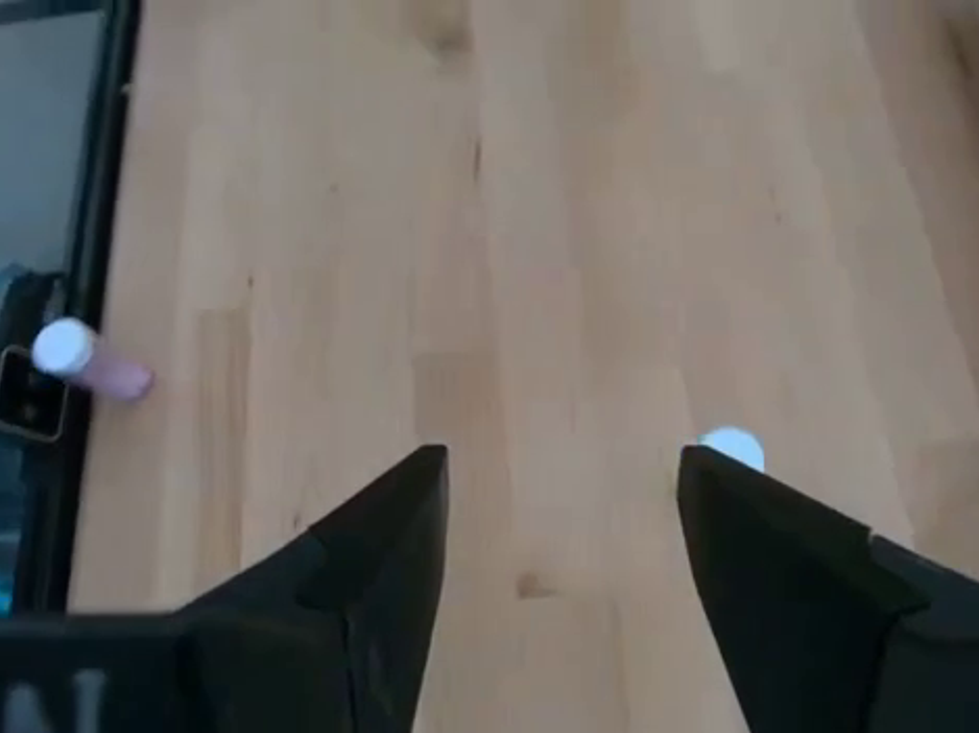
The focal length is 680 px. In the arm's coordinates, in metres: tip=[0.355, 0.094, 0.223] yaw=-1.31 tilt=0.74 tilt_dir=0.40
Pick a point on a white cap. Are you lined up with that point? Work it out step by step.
White cap: pixel (63, 345)
Going straight down, the gripper lands at: (581, 579)
Gap right in the picture: about -0.246 m
Gap up in the picture: about 0.106 m
Picture right, in the arm's axes = (cos(yaw), sin(yaw)) = (cos(-1.31), sin(-1.31)) = (0.258, -0.966)
Picture up, in the arm's axes = (-sin(yaw), cos(yaw)) = (0.966, 0.258)
Move = gap right * picture right + gap up * picture up = -0.246 * (0.258, -0.966) + 0.106 * (0.966, 0.258) = (0.039, 0.265) m
Target = tip + move = (0.355, 0.094) + (0.039, 0.265) = (0.394, 0.359) m
Distance to move = sqrt(0.039^2 + 0.265^2) = 0.268 m
Lined up (within 0.02 m)? 0.268 >= 0.02, so no
